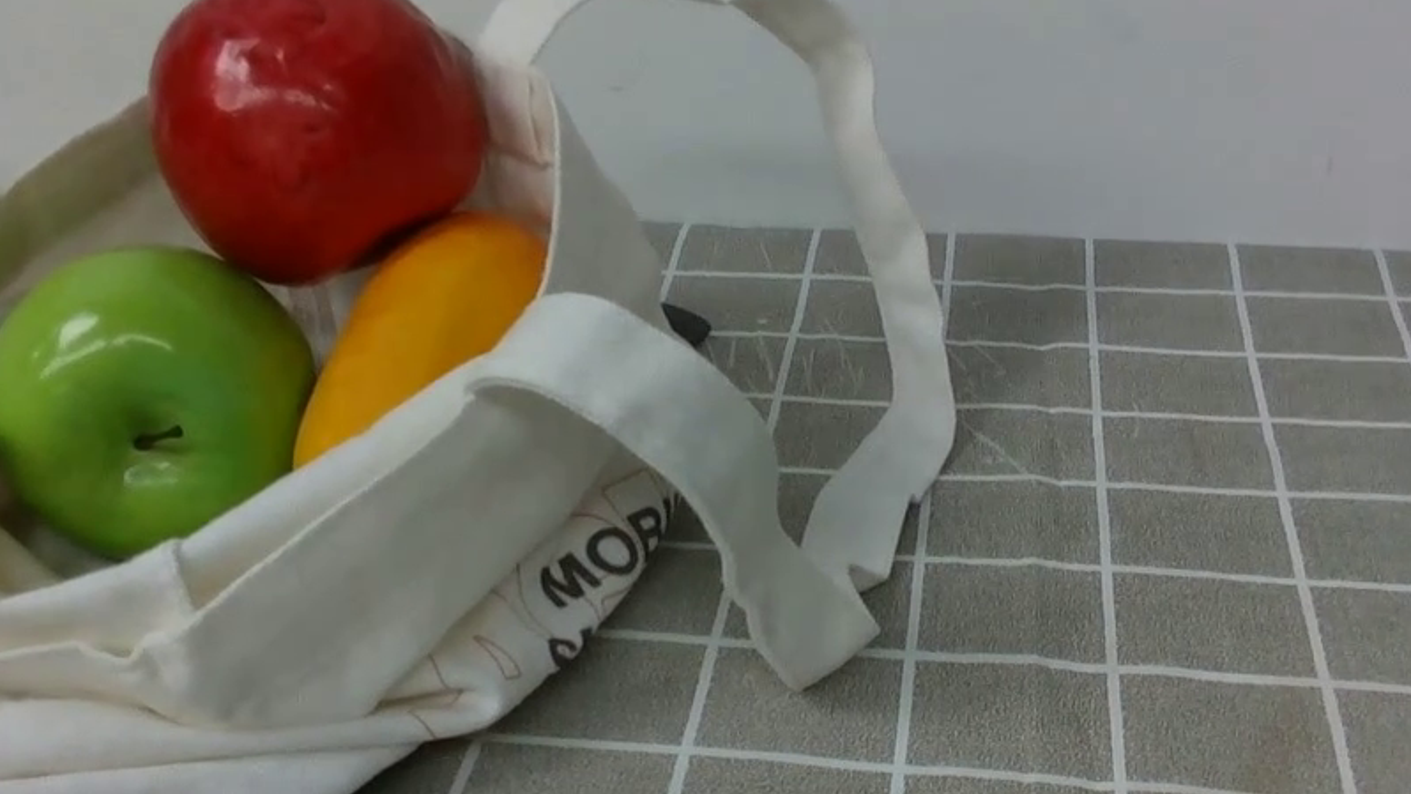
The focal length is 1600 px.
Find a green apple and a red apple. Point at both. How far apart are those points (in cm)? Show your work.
Green apple: at (147, 381), depth ≈ 38.1 cm
Red apple: at (320, 129), depth ≈ 38.7 cm
Difference in the image plane ≈ 7.3 cm
Depth difference = 38.7 − 38.1 = 0.6 cm
Straight-line distance = √(difference in the image plane² + depth difference²) = √(7.3² + 0.6²) = 7.3 cm
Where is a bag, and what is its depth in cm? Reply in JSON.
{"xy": [188, 687], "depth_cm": 32.1}
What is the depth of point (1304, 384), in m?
0.490
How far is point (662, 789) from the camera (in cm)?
35.2
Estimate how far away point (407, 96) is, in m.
0.400
